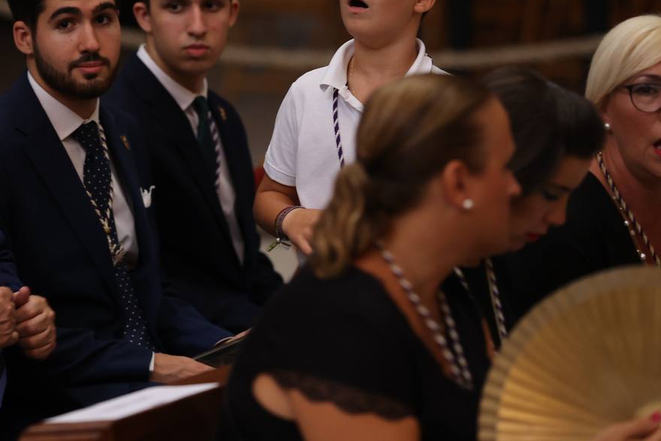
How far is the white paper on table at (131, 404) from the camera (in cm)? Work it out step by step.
Opposite edges: (45, 423), (217, 383)
Physical size ≈ 27.0 cm
Size in the image = √((217 − 45)² + (423 − 383)²) = 177 px
Focal length ≈ 2870 px
Distance = focal length × physical size ÷ size in the image = 2870 × 27.0 ÷ 177 = 437.8 cm
